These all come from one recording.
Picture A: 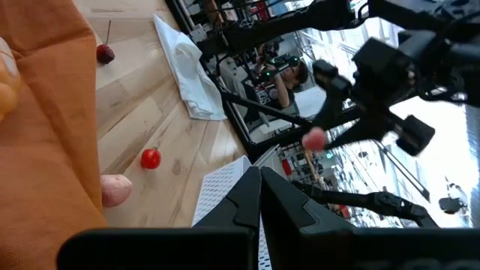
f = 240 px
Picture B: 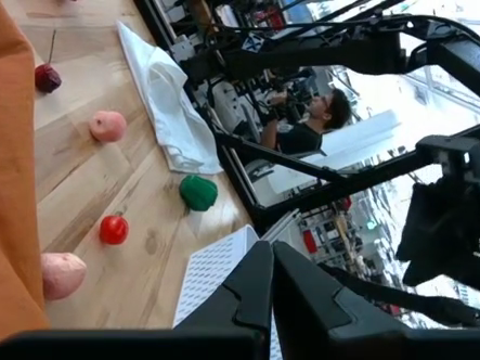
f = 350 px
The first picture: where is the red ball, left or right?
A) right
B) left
B)
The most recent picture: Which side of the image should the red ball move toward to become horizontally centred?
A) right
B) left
A)
